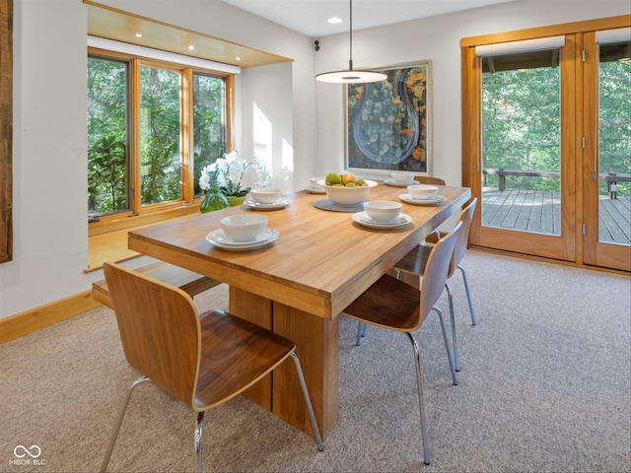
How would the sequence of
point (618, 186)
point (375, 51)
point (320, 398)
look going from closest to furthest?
point (320, 398) < point (618, 186) < point (375, 51)

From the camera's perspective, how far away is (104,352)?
2195 millimetres

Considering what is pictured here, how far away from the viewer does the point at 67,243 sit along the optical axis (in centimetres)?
256

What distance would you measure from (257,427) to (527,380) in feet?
4.26

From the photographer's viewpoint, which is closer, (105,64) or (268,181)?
(105,64)

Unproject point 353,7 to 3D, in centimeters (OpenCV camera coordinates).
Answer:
(35, -210, 366)

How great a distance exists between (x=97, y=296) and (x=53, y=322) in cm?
64

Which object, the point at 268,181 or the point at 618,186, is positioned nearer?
the point at 618,186

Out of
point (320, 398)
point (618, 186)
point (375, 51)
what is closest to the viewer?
point (320, 398)

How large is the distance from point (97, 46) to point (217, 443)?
3115mm

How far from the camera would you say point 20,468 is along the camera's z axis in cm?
141

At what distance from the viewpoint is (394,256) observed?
4.73ft

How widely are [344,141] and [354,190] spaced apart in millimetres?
2829

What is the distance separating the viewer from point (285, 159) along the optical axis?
4.53 meters

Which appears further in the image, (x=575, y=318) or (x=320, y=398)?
(x=575, y=318)

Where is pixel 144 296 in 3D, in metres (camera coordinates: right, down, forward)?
(-0.43, 0.15, 1.00)

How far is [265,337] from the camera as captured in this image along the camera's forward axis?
1396 mm

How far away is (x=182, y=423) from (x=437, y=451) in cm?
102

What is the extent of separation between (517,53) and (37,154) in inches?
153

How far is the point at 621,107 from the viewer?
10.7ft

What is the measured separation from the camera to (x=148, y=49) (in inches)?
140

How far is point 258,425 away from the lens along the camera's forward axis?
5.41ft

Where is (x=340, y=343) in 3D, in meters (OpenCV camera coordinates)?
(0.15, 0.62, 2.31)
